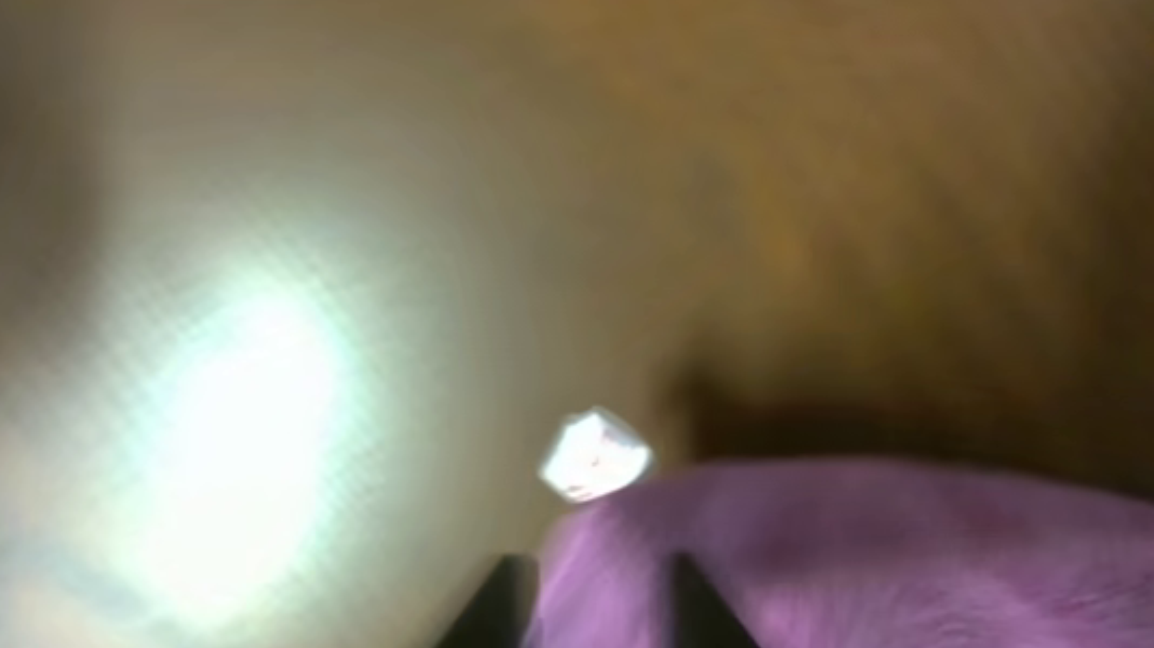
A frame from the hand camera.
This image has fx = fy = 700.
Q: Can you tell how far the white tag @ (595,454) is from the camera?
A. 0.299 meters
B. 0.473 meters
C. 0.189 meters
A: C. 0.189 meters
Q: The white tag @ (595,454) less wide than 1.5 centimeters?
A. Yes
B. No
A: B. No
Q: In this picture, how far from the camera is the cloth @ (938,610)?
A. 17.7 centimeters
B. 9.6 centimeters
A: A. 17.7 centimeters
